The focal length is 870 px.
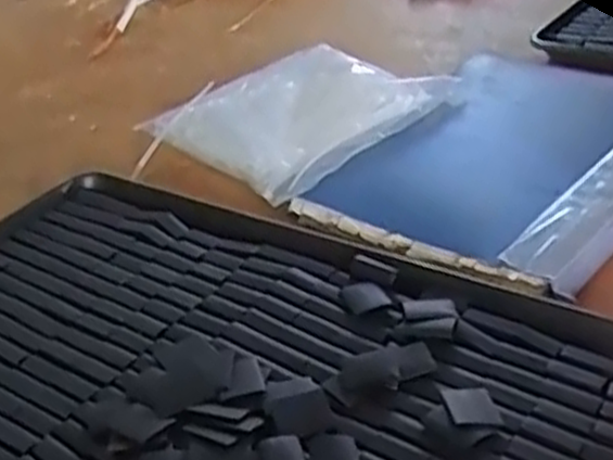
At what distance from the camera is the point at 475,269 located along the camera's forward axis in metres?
0.550

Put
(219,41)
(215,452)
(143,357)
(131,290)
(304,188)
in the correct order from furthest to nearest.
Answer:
(219,41), (304,188), (131,290), (143,357), (215,452)

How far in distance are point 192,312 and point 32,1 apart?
0.818 metres

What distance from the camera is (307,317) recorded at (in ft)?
1.761

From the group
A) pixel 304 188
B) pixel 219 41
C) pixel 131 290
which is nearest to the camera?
pixel 131 290

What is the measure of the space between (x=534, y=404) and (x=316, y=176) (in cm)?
27.4

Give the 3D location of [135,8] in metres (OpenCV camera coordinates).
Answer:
(-0.219, -0.284, 1.110)

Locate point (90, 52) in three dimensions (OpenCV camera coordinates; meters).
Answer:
(-0.255, -0.209, 1.023)

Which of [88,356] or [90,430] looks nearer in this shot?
[90,430]

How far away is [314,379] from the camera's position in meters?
0.490

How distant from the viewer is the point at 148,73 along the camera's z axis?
0.972 meters

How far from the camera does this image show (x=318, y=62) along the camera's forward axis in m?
0.819

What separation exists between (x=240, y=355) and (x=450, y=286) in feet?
0.459

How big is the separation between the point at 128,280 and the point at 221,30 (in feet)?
1.733

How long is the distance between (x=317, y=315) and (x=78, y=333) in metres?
0.153

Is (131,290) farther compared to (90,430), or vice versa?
(131,290)

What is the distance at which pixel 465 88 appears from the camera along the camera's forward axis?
0.765m

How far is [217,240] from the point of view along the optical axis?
24.59 inches

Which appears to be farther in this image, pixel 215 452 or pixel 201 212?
pixel 201 212

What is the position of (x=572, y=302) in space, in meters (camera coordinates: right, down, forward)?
(0.161, 0.044, 0.522)

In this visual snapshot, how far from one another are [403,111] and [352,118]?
4.5 centimetres

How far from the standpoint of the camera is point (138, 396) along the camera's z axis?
488 millimetres

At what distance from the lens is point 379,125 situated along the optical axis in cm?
71.2
